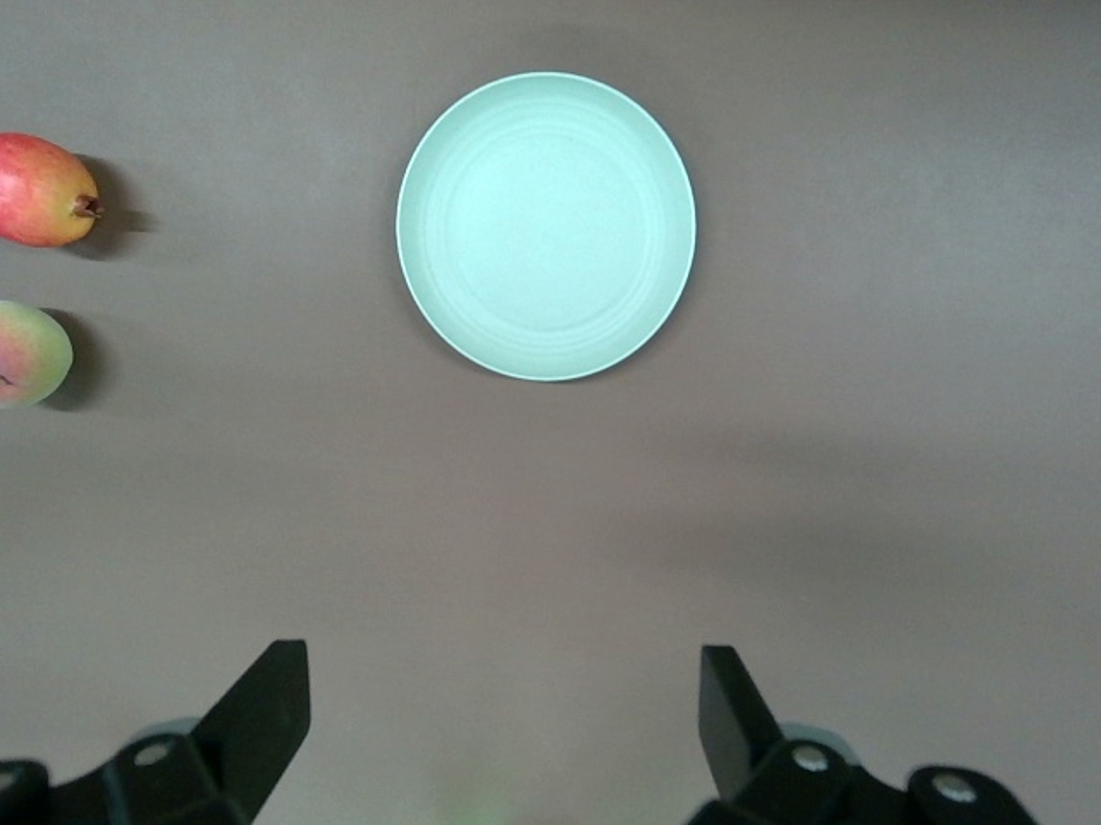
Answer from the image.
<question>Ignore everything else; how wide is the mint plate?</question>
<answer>22.8 centimetres</answer>
